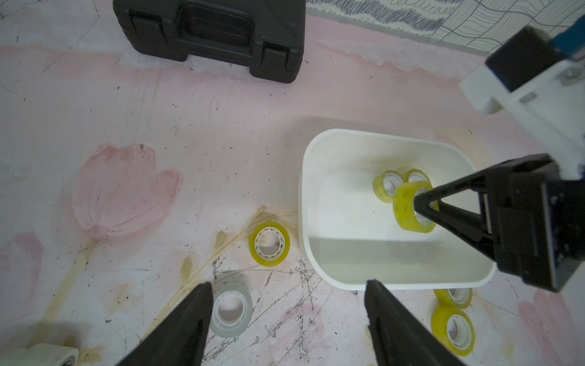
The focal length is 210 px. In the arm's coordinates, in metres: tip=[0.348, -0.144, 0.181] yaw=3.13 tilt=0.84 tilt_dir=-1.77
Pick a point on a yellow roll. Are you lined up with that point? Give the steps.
Yellow roll: pixel (267, 260)
Going straight down, the gripper lands at: (261, 273)
Error right in the image ~ 0.004 m
Error up in the image ~ 0.014 m
Image right, in the arm's axes = (cos(yaw), sin(yaw)) = (cos(3.13), sin(3.13)) = (-1.000, 0.012)
Image up, in the arm's axes = (-sin(yaw), cos(yaw)) = (-0.012, -1.000)
Move = error right * image right + error up * image up = 0.004 * (-1.000, 0.012) + 0.014 * (-0.012, -1.000) = (-0.004, -0.014) m
Target = tip + move = (0.348, -0.144) + (-0.004, -0.014) = (0.344, -0.158) m
Distance to move = sqrt((-0.004)**2 + (-0.014)**2) = 0.015 m
Lined up (within 0.02 m)? 0.015 < 0.02, so yes
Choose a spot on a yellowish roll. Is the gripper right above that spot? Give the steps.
Yellowish roll: pixel (455, 333)
Going straight down, the gripper lands at: (261, 273)
Error right in the image ~ 0.258 m
Error up in the image ~ -0.073 m
Image right, in the arm's axes = (cos(yaw), sin(yaw)) = (cos(3.13), sin(3.13)) = (-1.000, 0.012)
Image up, in the arm's axes = (-sin(yaw), cos(yaw)) = (-0.012, -1.000)
Move = error right * image right + error up * image up = 0.258 * (-1.000, 0.012) + (-0.073) * (-0.012, -1.000) = (-0.257, 0.076) m
Target = tip + move = (0.348, -0.144) + (-0.257, 0.076) = (0.091, -0.068) m
Distance to move = sqrt((-0.257)**2 + 0.076**2) = 0.268 m
Lined up (within 0.02 m)? 0.268 >= 0.02, so no
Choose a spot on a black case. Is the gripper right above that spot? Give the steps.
Black case: pixel (250, 33)
Going straight down, the gripper lands at: (261, 273)
Error right in the image ~ -0.031 m
Error up in the image ~ 0.283 m
Image right, in the arm's axes = (cos(yaw), sin(yaw)) = (cos(3.13), sin(3.13)) = (-1.000, 0.012)
Image up, in the arm's axes = (-sin(yaw), cos(yaw)) = (-0.012, -1.000)
Move = error right * image right + error up * image up = -0.031 * (-1.000, 0.012) + 0.283 * (-0.012, -1.000) = (0.028, -0.283) m
Target = tip + move = (0.348, -0.144) + (0.028, -0.283) = (0.376, -0.427) m
Distance to move = sqrt(0.028**2 + (-0.283)**2) = 0.284 m
Lined up (within 0.02 m)? 0.284 >= 0.02, so no
